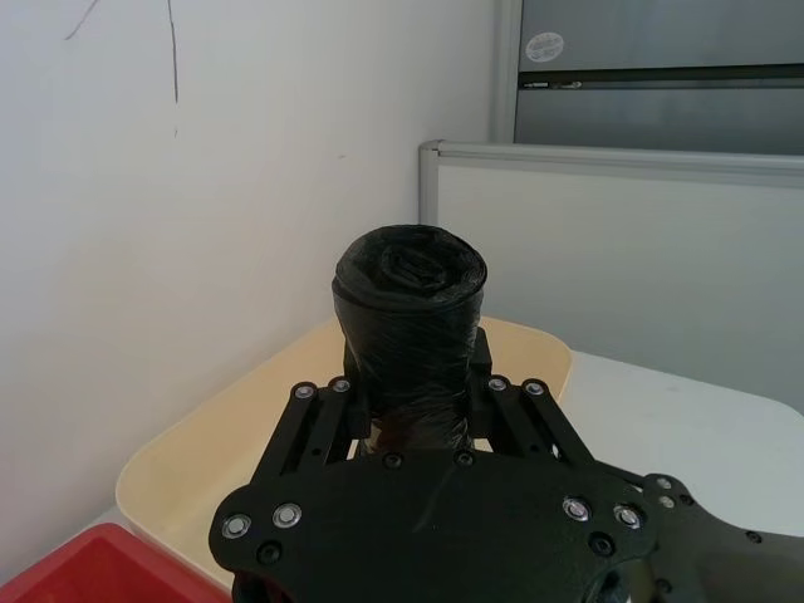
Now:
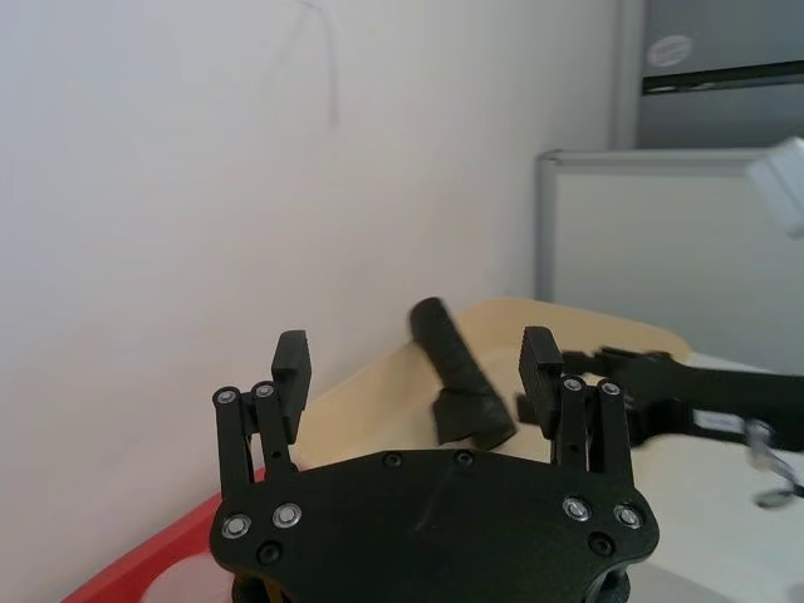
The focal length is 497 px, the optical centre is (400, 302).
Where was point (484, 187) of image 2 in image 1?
[362, 177]
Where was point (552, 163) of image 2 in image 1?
[433, 154]
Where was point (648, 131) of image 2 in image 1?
[526, 126]
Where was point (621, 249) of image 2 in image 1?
[502, 245]
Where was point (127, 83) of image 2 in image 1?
out of view
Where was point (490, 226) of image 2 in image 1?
[370, 220]
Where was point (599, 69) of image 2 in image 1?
[479, 59]
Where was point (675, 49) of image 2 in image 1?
[549, 46]
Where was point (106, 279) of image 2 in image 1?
out of view
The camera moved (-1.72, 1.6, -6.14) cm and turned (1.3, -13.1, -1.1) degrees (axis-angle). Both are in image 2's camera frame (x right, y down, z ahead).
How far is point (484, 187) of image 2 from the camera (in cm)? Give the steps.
Match in image 1: (362, 177)
Lens distortion: small
Without the rotation = (362, 177) rotated by (-1.3, 13.1, 1.1) degrees = (479, 188)
Shift in x = 479 - 484 = -5 px, too small to triangulate
Depth by eye ≈ 66.7 cm
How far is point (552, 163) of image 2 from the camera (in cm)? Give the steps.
Match in image 1: (433, 154)
Lens distortion: small
Without the rotation = (433, 154) rotated by (-1.3, 13.1, 1.1) degrees = (553, 162)
Shift in x = 553 - 552 = 1 px, too small to triangulate
Depth by eye ≈ 75.9 cm
